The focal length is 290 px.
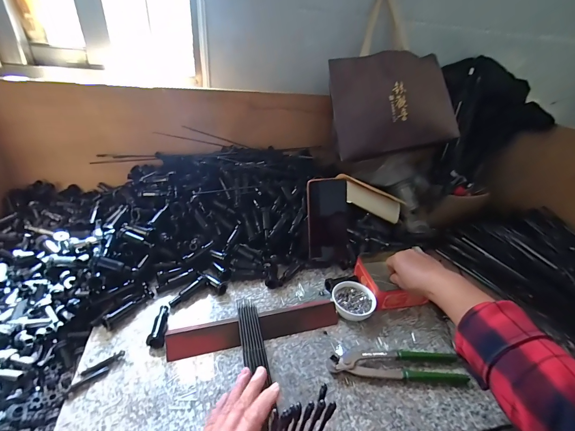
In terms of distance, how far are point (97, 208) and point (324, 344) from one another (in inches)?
19.82

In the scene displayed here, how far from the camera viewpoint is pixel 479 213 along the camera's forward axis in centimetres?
70.4

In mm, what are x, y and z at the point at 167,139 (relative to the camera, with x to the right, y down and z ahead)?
(-274, -174, 659)

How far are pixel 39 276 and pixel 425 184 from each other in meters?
0.825

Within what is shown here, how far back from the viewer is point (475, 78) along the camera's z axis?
0.767m

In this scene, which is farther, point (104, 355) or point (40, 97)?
point (40, 97)

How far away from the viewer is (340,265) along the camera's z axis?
1.961 ft

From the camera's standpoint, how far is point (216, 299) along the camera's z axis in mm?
499

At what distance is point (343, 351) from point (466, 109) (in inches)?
27.75

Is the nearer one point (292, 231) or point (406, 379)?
point (406, 379)

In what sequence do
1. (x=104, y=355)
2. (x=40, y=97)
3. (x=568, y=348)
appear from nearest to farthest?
1. (x=104, y=355)
2. (x=568, y=348)
3. (x=40, y=97)

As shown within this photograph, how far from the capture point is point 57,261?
1.543 feet

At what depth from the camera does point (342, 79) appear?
606mm

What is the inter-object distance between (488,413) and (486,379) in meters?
0.094

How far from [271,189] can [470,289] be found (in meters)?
0.406

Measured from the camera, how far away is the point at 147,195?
1.917 ft

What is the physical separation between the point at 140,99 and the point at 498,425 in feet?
2.668

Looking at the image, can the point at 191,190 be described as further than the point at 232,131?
No

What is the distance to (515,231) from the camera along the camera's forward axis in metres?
0.665

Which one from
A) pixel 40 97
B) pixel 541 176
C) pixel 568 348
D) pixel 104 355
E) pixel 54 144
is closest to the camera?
pixel 104 355

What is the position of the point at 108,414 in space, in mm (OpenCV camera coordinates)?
(-213, 236, 342)

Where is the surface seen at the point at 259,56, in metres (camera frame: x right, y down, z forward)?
(-0.072, -0.411, 0.744)

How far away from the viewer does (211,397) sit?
36.8 centimetres
